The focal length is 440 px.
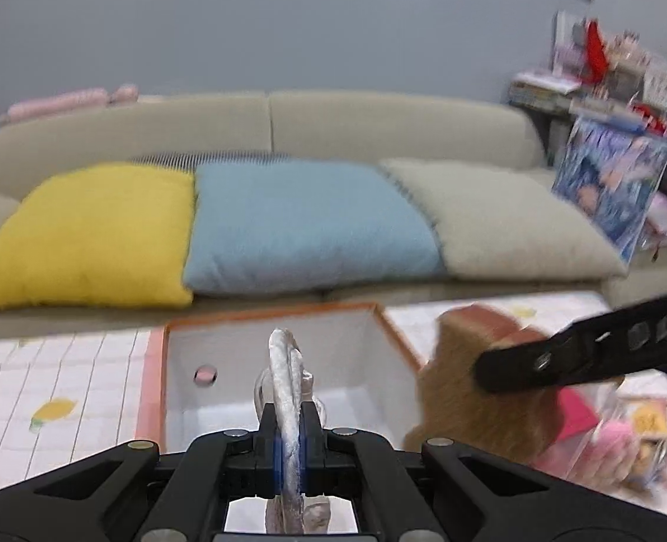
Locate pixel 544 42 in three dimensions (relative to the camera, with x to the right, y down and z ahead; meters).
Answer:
(0.884, -0.954, 1.478)

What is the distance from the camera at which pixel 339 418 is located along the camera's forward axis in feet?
1.447

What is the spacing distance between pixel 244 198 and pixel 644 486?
71.9cm

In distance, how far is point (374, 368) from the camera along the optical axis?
1.463ft

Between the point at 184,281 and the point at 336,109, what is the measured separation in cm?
88.5

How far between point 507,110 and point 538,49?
1.267ft

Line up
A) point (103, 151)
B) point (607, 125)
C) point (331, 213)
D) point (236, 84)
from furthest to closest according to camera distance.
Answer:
point (236, 84)
point (103, 151)
point (607, 125)
point (331, 213)

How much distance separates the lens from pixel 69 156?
3.625ft

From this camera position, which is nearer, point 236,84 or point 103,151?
point 103,151

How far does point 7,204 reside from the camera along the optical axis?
38.05 inches

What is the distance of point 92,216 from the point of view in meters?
0.659

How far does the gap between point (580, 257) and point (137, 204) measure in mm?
814

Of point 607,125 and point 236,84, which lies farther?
point 236,84

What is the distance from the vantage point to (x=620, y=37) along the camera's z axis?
138.8cm

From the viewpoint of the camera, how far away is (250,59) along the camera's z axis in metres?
1.303

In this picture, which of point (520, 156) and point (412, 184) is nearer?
point (412, 184)

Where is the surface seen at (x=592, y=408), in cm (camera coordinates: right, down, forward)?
(21.5, 10.6, 30.1)

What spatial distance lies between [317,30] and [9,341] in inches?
50.53

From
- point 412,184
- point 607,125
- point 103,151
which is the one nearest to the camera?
point 412,184

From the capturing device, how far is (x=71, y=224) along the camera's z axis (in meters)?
0.637

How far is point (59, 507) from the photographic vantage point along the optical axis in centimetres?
5.6

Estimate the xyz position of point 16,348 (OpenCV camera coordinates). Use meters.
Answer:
(-0.448, 0.102, 0.496)

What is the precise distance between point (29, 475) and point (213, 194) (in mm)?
552
